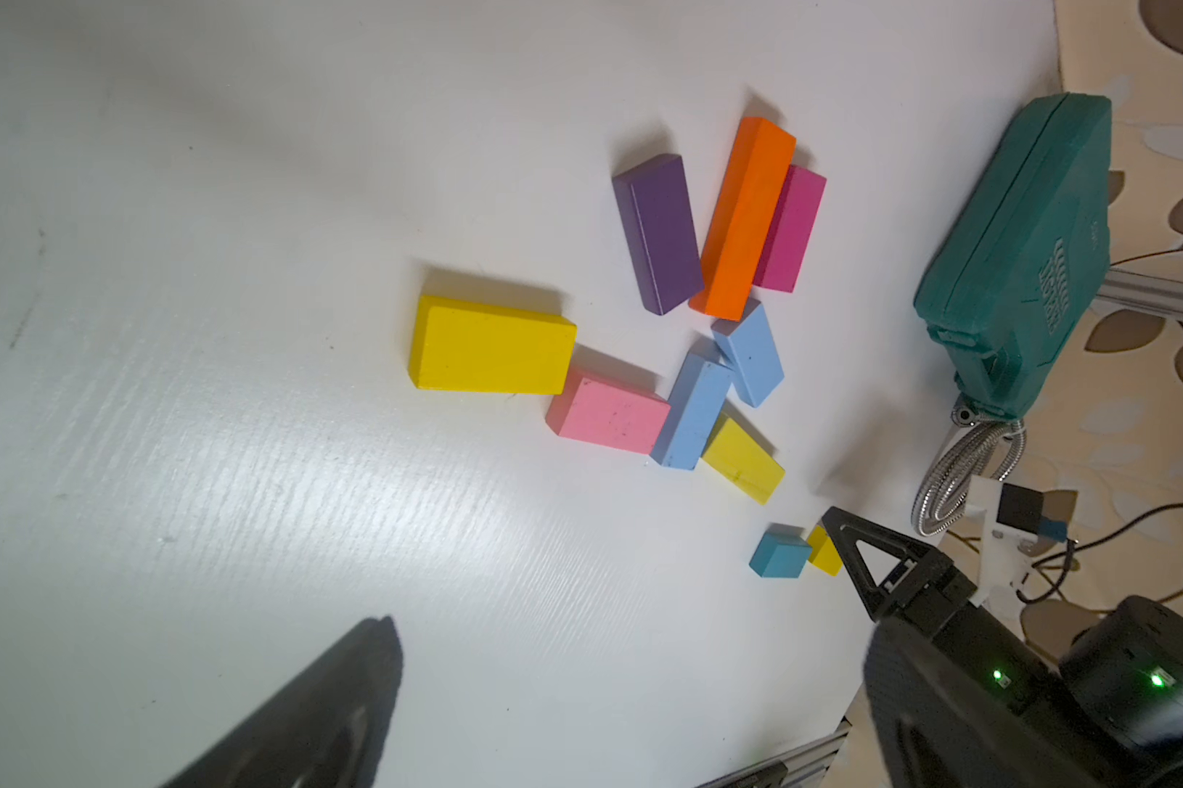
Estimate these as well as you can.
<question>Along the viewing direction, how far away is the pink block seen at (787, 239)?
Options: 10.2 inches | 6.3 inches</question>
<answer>10.2 inches</answer>
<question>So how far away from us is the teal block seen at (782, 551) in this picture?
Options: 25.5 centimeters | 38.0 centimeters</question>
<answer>38.0 centimeters</answer>
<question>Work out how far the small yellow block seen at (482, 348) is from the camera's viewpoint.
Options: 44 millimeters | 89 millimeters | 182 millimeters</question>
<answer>182 millimeters</answer>
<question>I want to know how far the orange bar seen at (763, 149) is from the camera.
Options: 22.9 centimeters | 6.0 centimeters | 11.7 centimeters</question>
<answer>22.9 centimeters</answer>
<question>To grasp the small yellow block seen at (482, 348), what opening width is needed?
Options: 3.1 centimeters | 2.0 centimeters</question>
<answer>3.1 centimeters</answer>
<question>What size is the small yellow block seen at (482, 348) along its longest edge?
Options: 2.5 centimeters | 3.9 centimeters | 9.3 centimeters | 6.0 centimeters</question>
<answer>6.0 centimeters</answer>
